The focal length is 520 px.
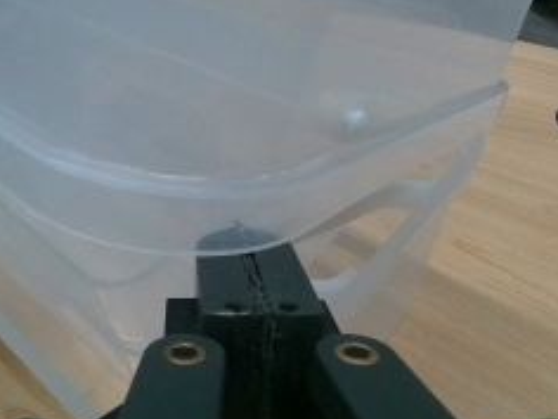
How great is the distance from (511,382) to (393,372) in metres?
0.206

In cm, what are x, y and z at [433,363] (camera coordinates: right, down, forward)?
(7.2, 7.3, 25.4)

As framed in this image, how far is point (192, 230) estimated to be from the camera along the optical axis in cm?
11.2

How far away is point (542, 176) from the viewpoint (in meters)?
0.350

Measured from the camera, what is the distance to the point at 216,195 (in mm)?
108

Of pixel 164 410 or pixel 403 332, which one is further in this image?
pixel 403 332

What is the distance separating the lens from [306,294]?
3.55 inches

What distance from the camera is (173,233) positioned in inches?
4.38

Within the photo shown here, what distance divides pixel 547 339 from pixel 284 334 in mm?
224

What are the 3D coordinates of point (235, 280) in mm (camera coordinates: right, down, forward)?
(-8, 13, 94)

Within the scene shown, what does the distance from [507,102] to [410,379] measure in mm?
382

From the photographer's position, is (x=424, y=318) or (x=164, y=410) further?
(x=424, y=318)

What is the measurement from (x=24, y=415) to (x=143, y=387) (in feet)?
0.679

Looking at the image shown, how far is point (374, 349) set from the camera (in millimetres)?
77

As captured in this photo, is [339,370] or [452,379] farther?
[452,379]

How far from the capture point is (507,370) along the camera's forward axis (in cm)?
25.1

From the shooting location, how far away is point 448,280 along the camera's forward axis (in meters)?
0.289

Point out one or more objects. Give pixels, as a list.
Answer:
- box [145, 105]
